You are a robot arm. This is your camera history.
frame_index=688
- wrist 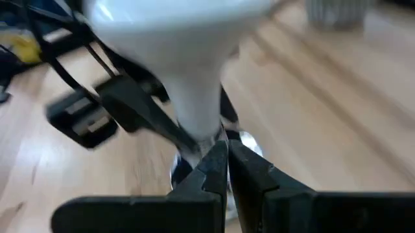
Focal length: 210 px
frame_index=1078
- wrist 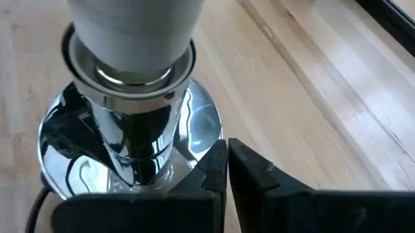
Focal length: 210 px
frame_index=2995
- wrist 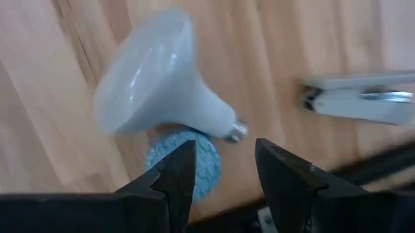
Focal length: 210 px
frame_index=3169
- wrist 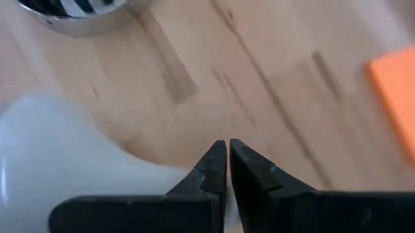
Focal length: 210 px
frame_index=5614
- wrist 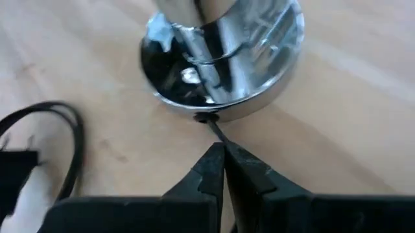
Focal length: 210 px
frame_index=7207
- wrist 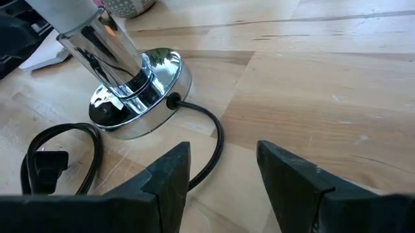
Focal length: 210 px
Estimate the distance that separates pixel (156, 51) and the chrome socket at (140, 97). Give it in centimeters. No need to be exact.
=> 7 cm.
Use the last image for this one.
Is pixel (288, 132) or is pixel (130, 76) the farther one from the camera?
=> Pixel (130, 76).
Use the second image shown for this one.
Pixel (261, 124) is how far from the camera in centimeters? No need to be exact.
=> 16 cm.
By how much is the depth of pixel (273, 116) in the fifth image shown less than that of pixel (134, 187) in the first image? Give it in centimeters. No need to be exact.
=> 13 cm.
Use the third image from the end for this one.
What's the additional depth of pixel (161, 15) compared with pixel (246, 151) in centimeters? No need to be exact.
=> 6 cm.
